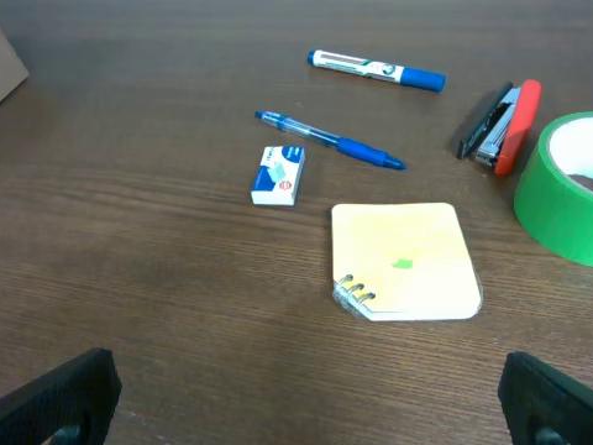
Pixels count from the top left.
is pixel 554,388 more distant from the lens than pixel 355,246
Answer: No
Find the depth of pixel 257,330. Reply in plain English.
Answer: 23.4cm, roughly.
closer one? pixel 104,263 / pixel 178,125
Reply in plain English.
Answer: pixel 104,263
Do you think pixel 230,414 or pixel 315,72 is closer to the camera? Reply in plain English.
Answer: It looks like pixel 230,414 is nearer.
